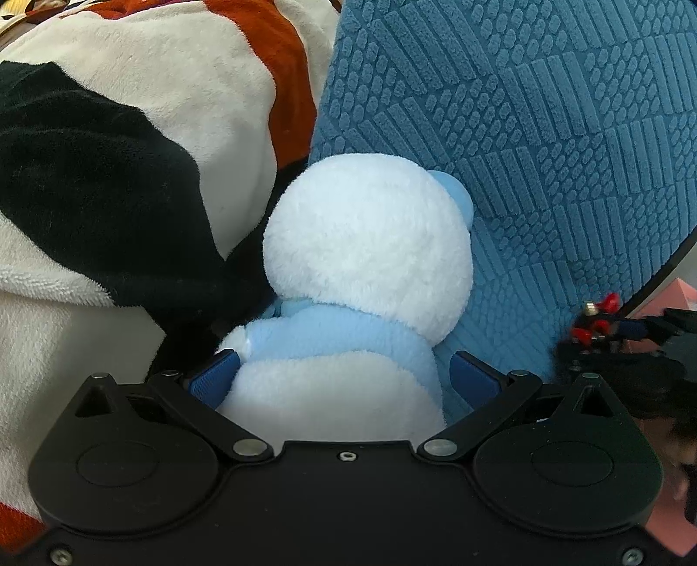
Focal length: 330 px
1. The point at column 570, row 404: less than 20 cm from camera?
Yes
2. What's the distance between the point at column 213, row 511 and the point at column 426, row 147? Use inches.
9.9 in
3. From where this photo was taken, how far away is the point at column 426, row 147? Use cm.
23.1 cm
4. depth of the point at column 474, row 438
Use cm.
6.4 cm
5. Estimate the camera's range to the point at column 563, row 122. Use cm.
17.7 cm
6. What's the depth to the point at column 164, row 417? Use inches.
3.2 in
